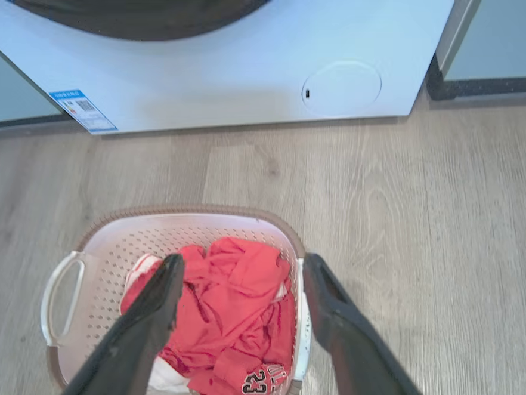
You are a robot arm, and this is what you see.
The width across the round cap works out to 0.110 metres.
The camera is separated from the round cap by 0.425 metres.
